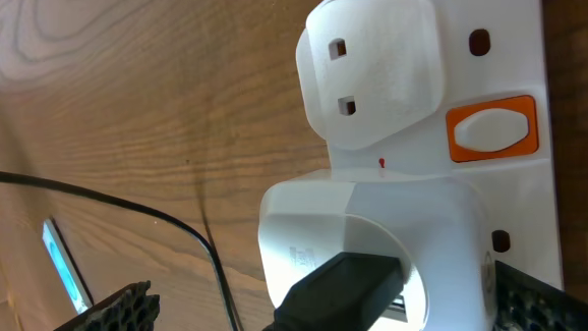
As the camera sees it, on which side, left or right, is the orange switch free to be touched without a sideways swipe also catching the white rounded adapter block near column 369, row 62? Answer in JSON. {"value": "right"}
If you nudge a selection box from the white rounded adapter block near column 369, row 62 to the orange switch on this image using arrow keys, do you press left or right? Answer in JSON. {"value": "right"}
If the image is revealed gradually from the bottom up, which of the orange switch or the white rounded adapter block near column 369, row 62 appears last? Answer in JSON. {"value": "the white rounded adapter block"}
